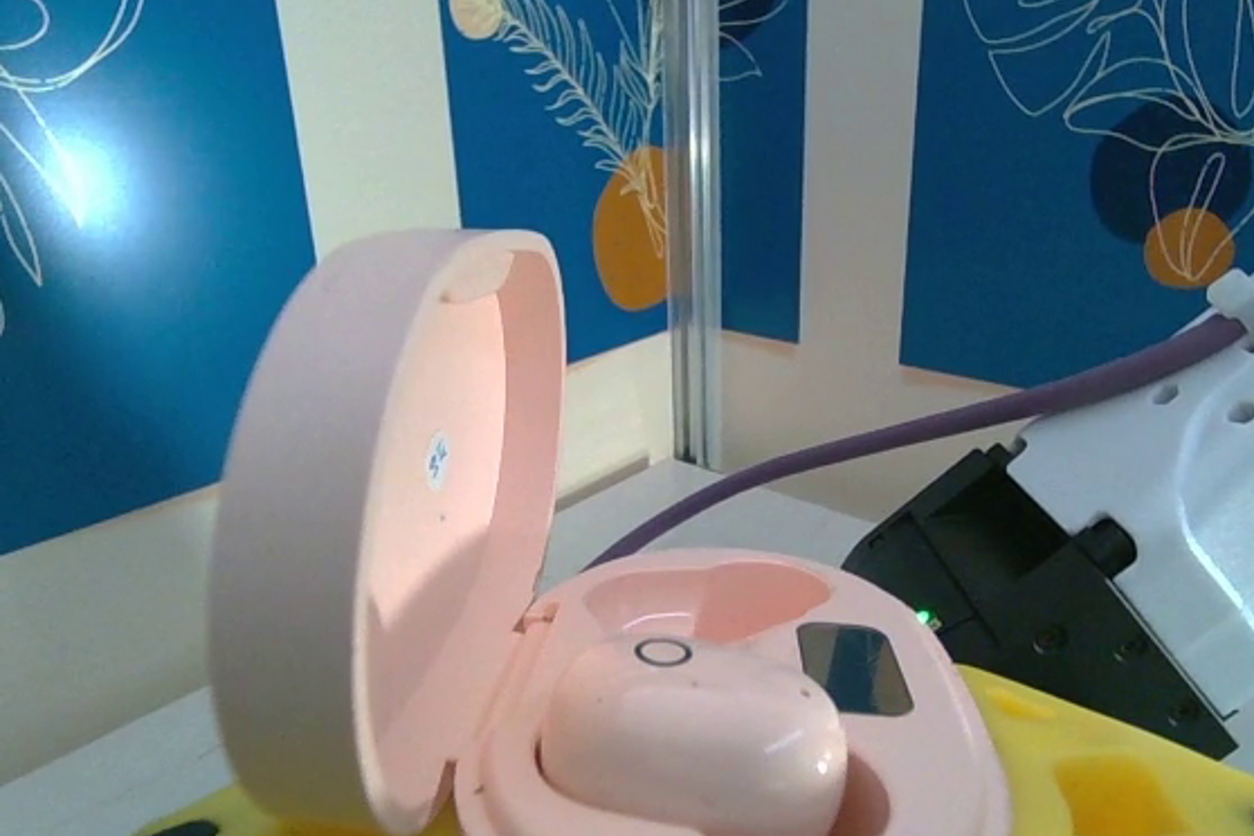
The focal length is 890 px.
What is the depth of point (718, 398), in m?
0.97
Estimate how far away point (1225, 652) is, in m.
0.18
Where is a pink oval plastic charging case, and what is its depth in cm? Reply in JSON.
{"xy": [326, 720], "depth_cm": 5.0}
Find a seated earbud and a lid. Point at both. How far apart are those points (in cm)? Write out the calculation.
Seated earbud: at (715, 740), depth: about 5.8 cm
Lid: at (351, 596), depth: about 4.8 cm
Offset across the image: about 2.3 cm
Depth offset = 5.8 - 4.8 = 1.0 cm
Straight-line distance = sqrt(offset across the image^2 + depth offset^2) = sqrt(2.3^2 + 1.0^2) = 2.5 cm
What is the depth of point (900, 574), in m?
0.21
